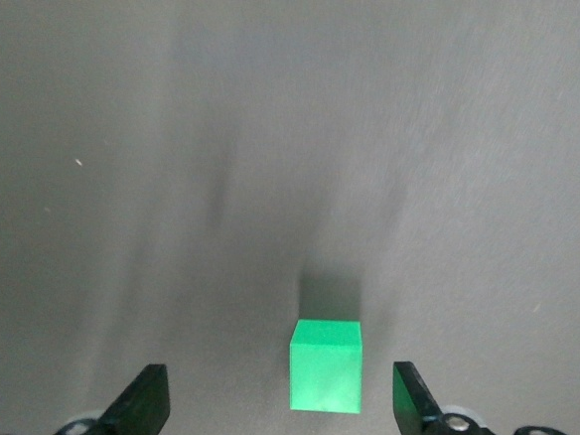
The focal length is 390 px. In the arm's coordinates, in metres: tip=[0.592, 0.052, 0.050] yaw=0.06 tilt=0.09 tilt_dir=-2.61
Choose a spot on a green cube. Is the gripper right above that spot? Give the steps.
Green cube: at (327, 364)
Spot straight below the gripper: (288, 366)
Gap right in the image: about 0.019 m
Gap up in the image: about 0.001 m
Image right, in the arm's axes = (cos(yaw), sin(yaw)) = (cos(0.06), sin(0.06)) = (0.998, 0.060)
Image up, in the arm's axes = (-sin(yaw), cos(yaw)) = (-0.060, 0.998)
Move = gap right * image right + gap up * image up = 0.019 * (0.998, 0.060) + 0.001 * (-0.060, 0.998) = (0.019, 0.002) m
New position = tip + move = (0.592, 0.052) + (0.019, 0.002) = (0.611, 0.054) m
Distance to move = sqrt(0.019^2 + 0.002^2) = 0.019 m
Lined up (within 0.02 m)? 0.019 < 0.02, so yes
